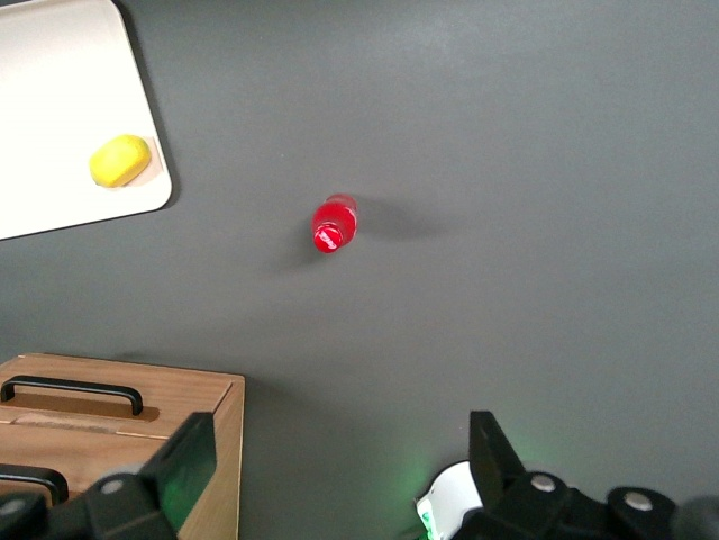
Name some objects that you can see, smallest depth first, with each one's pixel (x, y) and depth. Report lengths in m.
red bottle: [334, 224], 0.439 m
wooden drawer cabinet: [83, 437], 0.463 m
yellow lemon: [121, 159], 0.532 m
white tray: [70, 82], 0.534 m

